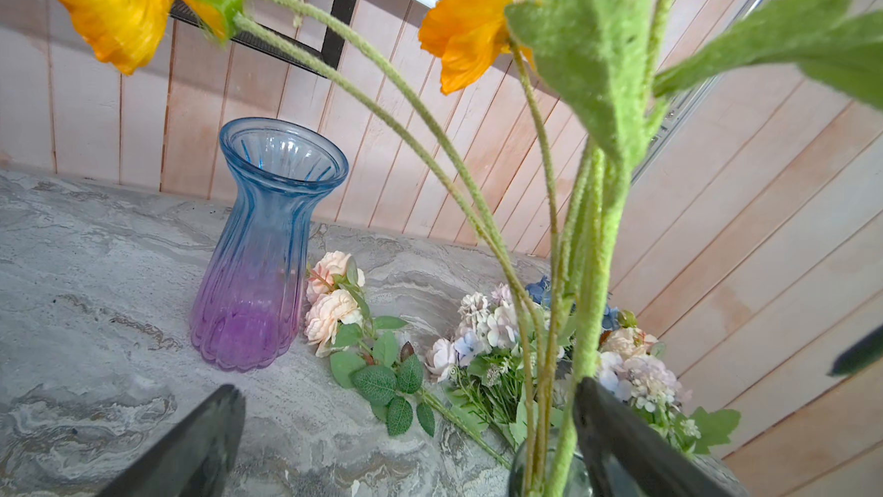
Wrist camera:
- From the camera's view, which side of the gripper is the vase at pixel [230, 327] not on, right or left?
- right
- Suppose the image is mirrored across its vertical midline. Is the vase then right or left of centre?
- right
